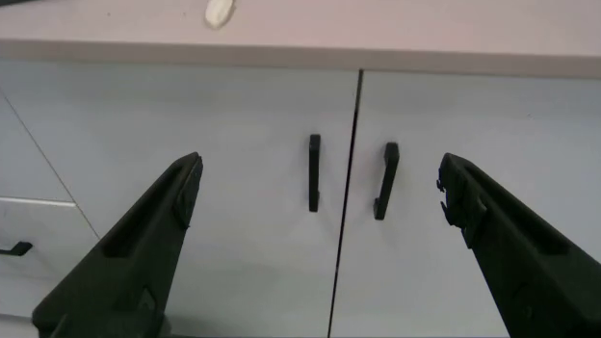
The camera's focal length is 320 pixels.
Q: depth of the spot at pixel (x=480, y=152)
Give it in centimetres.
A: 31 cm
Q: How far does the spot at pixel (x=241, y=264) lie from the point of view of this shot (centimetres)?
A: 50 cm
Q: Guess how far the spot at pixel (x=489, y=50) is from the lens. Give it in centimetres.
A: 24 cm
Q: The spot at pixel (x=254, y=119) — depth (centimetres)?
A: 31 cm
